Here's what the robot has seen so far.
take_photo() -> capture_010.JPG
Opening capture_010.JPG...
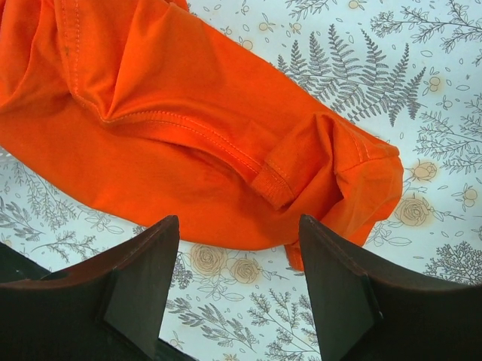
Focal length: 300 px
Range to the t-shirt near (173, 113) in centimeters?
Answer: Approximately 26.2 cm.
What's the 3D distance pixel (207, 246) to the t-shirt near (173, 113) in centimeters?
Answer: Approximately 14.0 cm.
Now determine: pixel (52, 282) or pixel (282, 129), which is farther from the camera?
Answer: Pixel (282, 129).
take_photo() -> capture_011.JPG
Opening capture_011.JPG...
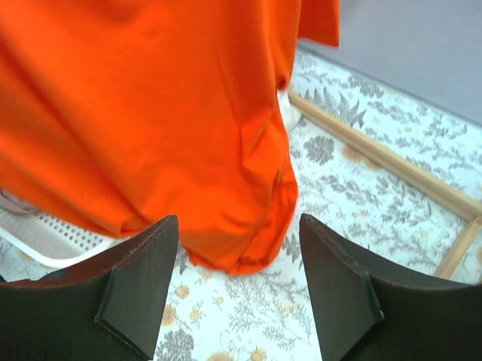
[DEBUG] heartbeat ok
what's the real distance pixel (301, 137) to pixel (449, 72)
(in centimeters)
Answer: Approximately 30.0 cm.
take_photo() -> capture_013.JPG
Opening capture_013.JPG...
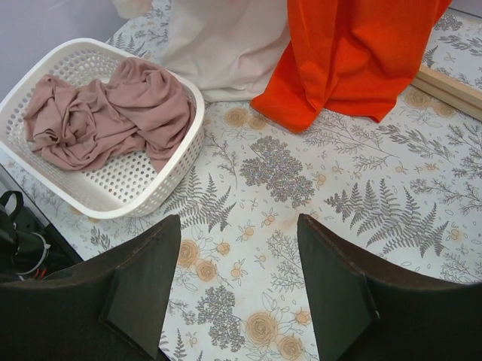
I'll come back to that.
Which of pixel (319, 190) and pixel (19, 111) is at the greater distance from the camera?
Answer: Pixel (19, 111).
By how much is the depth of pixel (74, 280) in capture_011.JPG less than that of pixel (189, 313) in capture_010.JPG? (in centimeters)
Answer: 24.7 cm.
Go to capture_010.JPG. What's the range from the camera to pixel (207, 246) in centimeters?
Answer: Approximately 31.2 cm.
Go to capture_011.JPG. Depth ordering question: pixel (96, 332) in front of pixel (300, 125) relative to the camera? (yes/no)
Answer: Yes.
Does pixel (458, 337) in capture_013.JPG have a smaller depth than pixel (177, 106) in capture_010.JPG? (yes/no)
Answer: Yes.
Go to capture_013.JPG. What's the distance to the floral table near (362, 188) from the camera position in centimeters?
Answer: Approximately 42.0 cm.
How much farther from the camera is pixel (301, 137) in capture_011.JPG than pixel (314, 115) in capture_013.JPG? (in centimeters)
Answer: 11.3 cm.
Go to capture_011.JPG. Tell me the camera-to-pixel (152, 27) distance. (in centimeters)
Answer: Approximately 21.1 cm.
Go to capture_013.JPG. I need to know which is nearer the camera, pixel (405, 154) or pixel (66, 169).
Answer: Pixel (405, 154).
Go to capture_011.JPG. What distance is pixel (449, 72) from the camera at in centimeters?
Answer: Approximately 54.6 cm.
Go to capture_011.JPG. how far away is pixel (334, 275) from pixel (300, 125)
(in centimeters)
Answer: Approximately 50.2 cm.
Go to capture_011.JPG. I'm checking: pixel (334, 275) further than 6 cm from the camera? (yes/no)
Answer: Yes.
